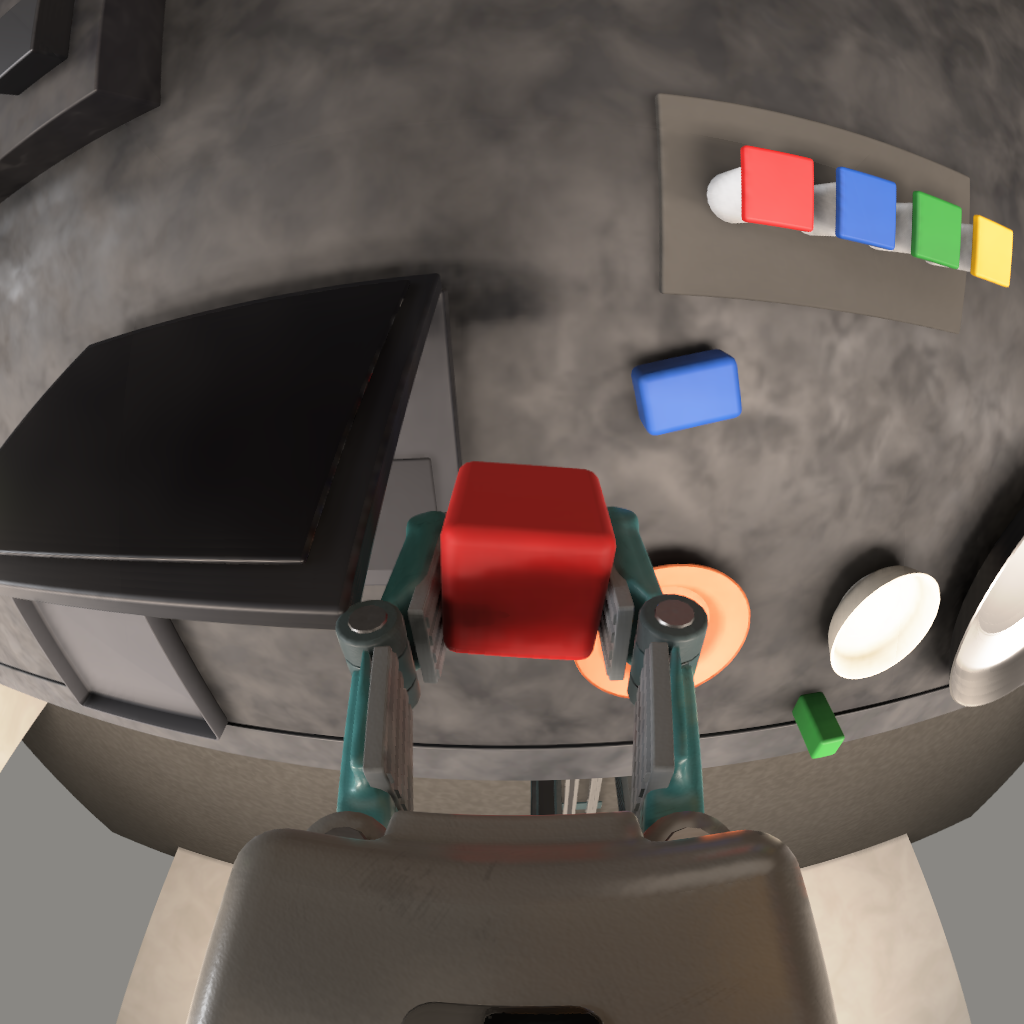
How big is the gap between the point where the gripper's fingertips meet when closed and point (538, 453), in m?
0.160

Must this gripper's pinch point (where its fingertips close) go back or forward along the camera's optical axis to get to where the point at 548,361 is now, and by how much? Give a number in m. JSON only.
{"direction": "forward", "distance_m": 0.125}

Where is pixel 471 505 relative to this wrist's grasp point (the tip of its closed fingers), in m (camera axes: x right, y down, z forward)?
(-0.012, -0.018, -0.025)

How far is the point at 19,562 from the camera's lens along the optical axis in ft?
0.374

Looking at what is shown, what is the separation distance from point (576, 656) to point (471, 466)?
5.5 cm

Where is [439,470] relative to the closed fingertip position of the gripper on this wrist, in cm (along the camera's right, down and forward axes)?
(-4.3, -4.0, 14.2)

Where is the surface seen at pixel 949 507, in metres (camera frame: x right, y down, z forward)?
(0.350, -0.004, 0.293)

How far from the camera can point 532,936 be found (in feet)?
0.123

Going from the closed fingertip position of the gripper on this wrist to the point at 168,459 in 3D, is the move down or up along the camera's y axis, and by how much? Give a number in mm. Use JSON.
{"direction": "up", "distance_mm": 34}

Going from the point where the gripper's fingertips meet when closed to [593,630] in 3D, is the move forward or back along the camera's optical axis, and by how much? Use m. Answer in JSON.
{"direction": "back", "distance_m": 0.021}

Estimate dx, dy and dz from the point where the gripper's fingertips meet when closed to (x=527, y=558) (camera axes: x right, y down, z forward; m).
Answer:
(0.000, -0.007, -0.031)

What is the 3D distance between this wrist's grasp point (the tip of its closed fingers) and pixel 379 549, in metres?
0.186

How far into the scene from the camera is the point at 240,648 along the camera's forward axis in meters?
0.380

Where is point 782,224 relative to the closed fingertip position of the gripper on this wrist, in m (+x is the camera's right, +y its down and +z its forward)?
(0.109, -0.136, 0.027)

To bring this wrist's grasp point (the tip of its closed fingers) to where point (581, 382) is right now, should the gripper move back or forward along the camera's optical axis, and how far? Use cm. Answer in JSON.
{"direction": "forward", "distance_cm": 13.0}

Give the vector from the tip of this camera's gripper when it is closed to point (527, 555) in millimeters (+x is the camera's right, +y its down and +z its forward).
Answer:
(0, -8, -31)

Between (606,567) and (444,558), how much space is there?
35 millimetres

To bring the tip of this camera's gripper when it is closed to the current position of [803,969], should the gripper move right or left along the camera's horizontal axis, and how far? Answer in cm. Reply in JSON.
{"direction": "right", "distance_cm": 2.7}

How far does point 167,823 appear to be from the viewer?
2.739 m

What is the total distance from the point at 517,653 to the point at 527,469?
4.7 cm
